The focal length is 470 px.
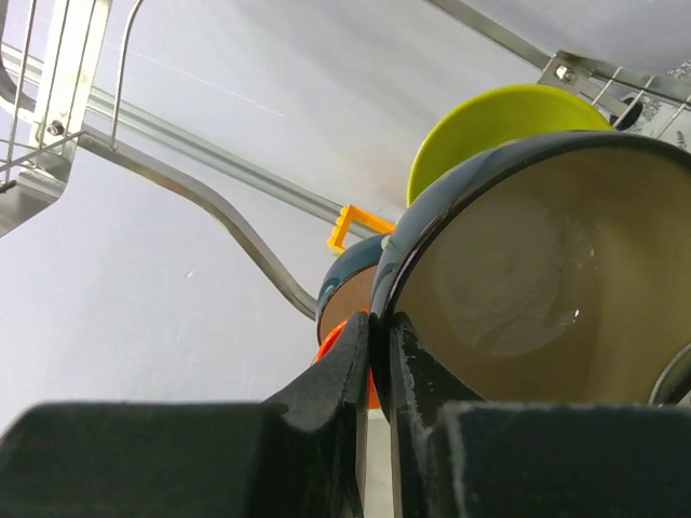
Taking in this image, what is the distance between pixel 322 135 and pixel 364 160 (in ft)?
0.209

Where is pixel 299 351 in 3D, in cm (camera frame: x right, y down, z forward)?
(-7.6, 15.6, 79.5)

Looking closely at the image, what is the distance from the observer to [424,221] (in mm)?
126

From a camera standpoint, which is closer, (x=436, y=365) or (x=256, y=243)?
(x=436, y=365)

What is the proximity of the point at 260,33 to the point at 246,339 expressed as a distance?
486mm

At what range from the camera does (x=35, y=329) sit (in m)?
0.702

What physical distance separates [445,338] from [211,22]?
40.9 cm

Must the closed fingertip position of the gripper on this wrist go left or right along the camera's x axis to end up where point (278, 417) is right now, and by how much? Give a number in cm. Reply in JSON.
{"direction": "left", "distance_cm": 1.6}

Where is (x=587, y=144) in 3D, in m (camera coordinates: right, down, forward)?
(0.067, -0.032, 0.123)

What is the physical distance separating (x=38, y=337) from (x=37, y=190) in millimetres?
462

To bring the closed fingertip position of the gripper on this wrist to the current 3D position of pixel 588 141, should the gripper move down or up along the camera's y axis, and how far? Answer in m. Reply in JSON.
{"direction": "up", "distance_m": 0.052}

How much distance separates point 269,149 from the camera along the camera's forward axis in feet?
2.287

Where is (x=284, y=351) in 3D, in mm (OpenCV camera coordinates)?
(-100, 155, 789)

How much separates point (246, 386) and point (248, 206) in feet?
0.976

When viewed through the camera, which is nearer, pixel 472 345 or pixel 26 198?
pixel 472 345

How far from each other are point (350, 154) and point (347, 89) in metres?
0.149

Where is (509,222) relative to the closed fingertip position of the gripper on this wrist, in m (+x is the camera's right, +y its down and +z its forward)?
(0.048, -0.033, 0.015)

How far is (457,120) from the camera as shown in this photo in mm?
233

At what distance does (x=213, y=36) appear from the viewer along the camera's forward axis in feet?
1.533

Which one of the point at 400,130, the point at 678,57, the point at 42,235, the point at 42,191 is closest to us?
the point at 678,57

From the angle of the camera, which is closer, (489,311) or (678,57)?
(489,311)

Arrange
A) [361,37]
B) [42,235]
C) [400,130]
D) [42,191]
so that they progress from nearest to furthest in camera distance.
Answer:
[42,191]
[361,37]
[400,130]
[42,235]

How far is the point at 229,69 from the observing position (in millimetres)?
521

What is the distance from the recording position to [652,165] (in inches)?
5.33

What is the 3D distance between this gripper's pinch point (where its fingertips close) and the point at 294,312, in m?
0.664

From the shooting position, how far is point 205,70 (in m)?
0.540

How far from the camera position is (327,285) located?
0.307 metres
